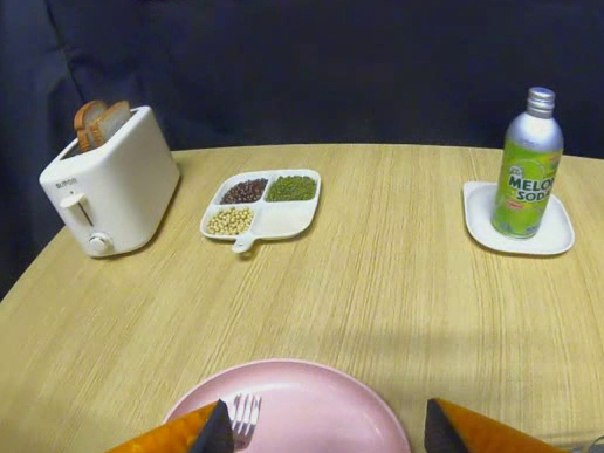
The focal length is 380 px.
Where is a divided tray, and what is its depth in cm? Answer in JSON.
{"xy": [261, 205], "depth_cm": 49.8}
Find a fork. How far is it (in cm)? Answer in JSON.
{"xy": [244, 412], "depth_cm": 28.9}
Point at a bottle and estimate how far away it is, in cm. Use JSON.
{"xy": [527, 166], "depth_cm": 33.5}
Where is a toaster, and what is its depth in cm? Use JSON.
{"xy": [109, 184], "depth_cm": 40.6}
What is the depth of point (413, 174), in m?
0.546
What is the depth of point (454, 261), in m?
0.404
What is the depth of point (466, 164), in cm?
55.5
